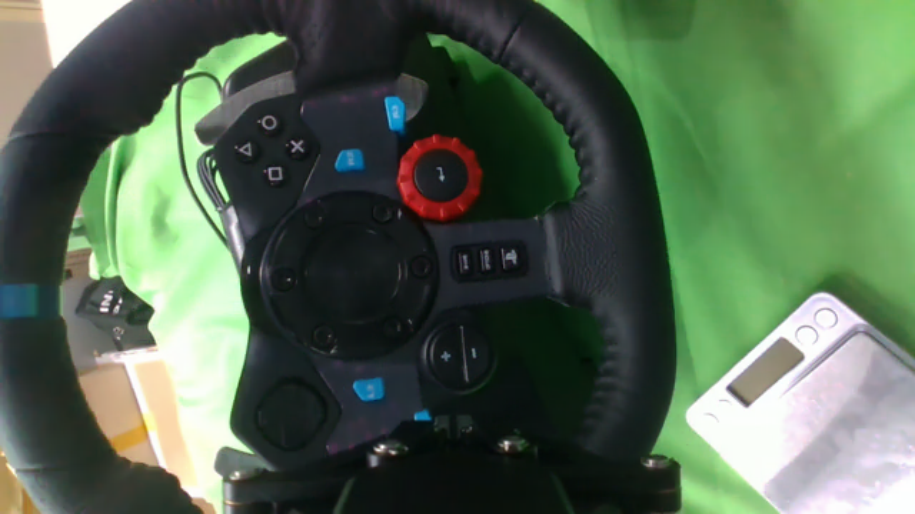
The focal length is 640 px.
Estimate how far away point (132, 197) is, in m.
0.60
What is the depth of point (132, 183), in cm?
59.6
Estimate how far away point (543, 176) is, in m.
0.38
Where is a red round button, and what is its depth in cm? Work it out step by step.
Position in the image: (439, 179)
Opposite edges: (433, 219), (446, 137)
Size in pixels = √((446 − 433)² + (219 − 137)²) = 83 px
True size ≈ 3.5 cm
Depth = focal length × true size ÷ size in pixels = 640 × 3.5 ÷ 83 = 27.0 cm
